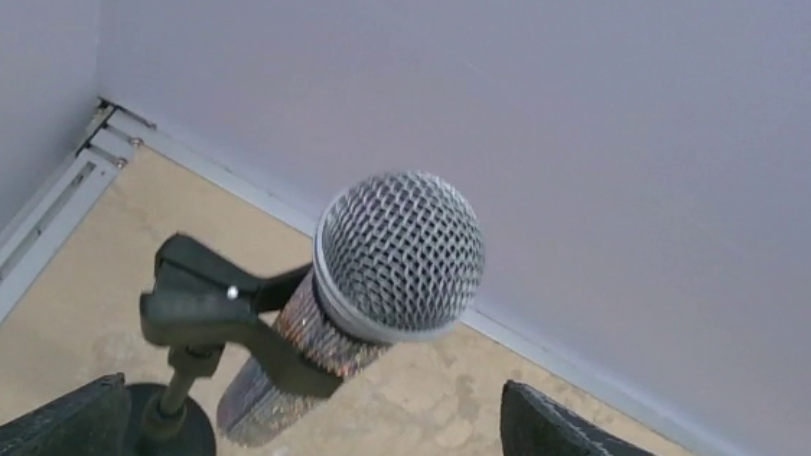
From the viewpoint of this photo, the black stand near <205, 303> is two hundred twenty-three millimetres away.
Ignoring sideways offset, the silver microphone is ahead of the fingertips along the tool axis by thirty-one millimetres.
To line the gripper up with the black stand near <205, 303>, it needs to move forty-three millimetres left.
Lining my fingers up with the silver microphone takes a sideways move of seventeen millimetres right.
